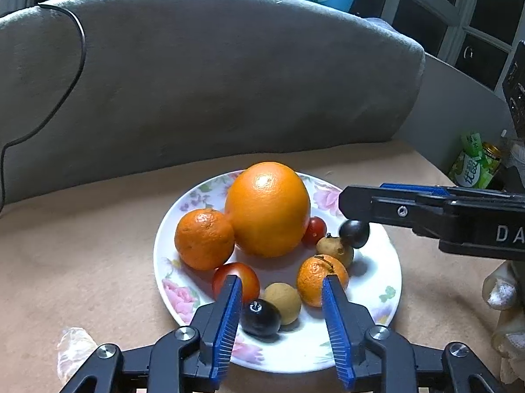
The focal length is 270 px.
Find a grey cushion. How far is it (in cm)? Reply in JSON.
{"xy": [199, 76], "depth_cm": 22.0}
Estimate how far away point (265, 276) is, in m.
0.199
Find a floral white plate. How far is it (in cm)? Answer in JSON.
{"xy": [379, 271], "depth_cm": 19.3}
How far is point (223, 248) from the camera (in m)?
0.163
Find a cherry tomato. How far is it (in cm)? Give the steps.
Location: (315, 230)
Endpoints: (310, 246), (321, 218)
Span in the image = √((321 − 310)² + (246 − 218)²) = 30 px
True span ≈ 2.5 cm
Depth = focal length × true span ÷ span in the image = 270 × 2.5 ÷ 30 = 22.5 cm
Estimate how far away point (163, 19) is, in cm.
16.6
